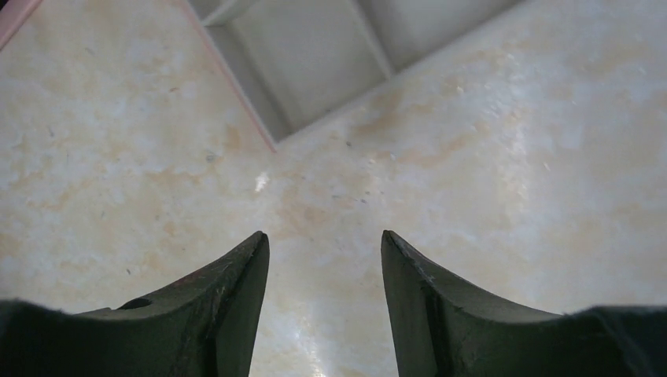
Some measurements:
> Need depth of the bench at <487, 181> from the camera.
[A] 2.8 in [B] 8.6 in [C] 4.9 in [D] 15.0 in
[B] 8.6 in
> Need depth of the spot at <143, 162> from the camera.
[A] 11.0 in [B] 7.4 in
[A] 11.0 in
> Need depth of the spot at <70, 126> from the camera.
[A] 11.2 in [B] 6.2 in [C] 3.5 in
[A] 11.2 in
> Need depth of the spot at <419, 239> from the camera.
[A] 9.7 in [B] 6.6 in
[A] 9.7 in
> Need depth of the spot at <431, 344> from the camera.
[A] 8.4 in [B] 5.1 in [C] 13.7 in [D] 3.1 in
[D] 3.1 in
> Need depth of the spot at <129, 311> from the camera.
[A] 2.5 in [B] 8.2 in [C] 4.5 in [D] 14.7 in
[A] 2.5 in
